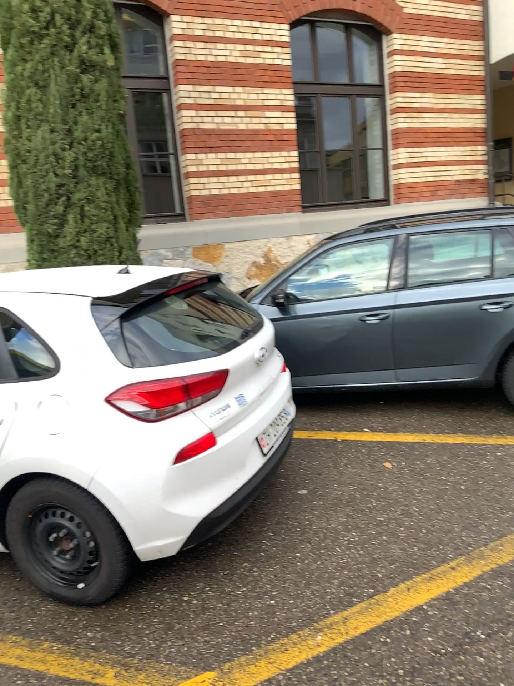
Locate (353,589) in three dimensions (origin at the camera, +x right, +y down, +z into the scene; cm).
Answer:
(42, 110, 247)

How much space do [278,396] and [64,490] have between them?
1.19 m

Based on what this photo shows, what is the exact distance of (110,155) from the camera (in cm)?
474

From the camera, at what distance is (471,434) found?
397cm

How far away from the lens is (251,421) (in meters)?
2.74

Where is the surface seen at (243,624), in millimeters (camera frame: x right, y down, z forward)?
(-50, 1177, 2324)

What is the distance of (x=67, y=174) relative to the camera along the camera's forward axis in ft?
15.2

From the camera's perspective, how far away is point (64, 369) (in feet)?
8.14

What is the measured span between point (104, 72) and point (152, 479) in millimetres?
3608

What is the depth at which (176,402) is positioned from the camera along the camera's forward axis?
7.93 ft

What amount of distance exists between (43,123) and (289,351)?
105 inches

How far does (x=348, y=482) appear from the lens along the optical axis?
3.46m

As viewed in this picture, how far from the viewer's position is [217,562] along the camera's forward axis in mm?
2758

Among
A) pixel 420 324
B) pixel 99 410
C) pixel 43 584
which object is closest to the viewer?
pixel 99 410

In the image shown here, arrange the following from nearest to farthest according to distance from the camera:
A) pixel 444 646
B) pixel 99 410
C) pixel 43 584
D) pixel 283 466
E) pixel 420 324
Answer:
pixel 444 646
pixel 99 410
pixel 43 584
pixel 283 466
pixel 420 324

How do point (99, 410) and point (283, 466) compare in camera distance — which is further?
point (283, 466)

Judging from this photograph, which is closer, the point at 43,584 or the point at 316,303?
the point at 43,584

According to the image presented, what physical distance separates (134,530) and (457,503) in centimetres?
175

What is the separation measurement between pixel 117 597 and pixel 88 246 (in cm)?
304

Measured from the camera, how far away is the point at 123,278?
290 cm

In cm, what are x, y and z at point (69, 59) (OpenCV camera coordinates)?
(-147, -218, 450)

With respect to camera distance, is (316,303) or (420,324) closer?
(420,324)

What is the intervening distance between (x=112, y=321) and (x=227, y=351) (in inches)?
21.2
